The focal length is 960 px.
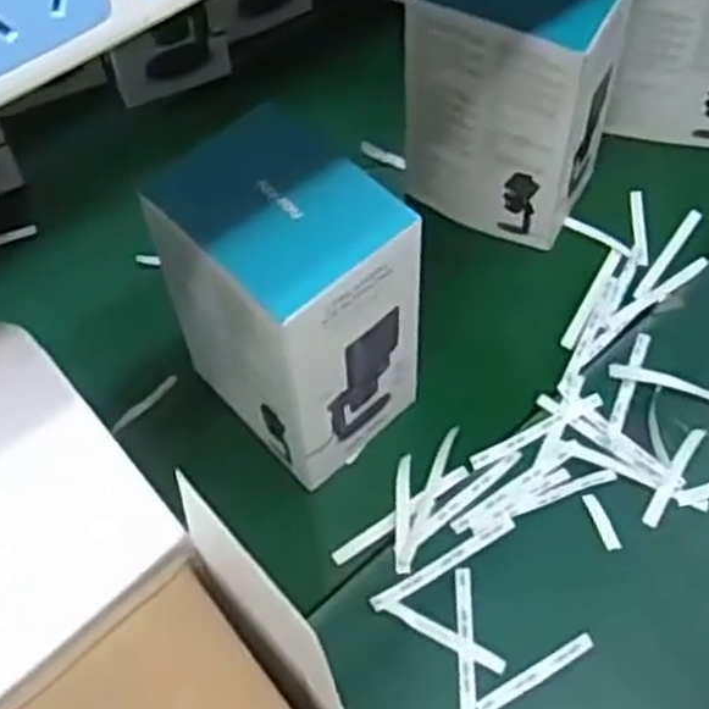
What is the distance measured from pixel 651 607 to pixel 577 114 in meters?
0.363

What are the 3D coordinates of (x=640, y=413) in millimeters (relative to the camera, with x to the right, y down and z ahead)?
(224, 45, 755)

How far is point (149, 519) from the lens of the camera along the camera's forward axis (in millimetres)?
476

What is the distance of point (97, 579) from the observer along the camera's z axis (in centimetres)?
46.7

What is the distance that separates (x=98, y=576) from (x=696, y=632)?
0.417m

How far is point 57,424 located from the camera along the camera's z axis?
463 millimetres

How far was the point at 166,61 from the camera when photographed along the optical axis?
0.937 m

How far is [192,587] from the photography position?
1.560ft

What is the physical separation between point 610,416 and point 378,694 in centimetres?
27.0

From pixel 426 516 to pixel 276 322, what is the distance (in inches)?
9.09

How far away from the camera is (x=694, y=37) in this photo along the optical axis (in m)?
0.823

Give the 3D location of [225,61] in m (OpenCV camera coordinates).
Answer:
(-0.132, -0.298, 0.958)

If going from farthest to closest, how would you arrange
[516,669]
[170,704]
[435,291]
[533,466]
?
[435,291], [533,466], [516,669], [170,704]

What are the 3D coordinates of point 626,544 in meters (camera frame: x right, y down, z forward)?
(0.196, 0.135, 0.706)

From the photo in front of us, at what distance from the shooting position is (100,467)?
1.539ft

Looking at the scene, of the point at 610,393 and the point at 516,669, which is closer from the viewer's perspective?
the point at 516,669

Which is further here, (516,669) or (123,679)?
(516,669)

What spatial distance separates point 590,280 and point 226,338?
0.344m

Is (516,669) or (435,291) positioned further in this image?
(435,291)

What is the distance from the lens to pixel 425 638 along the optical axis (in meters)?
0.676

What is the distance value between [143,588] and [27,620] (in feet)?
0.169

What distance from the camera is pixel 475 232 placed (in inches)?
33.68

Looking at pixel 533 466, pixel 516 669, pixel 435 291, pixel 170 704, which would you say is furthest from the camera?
pixel 435 291
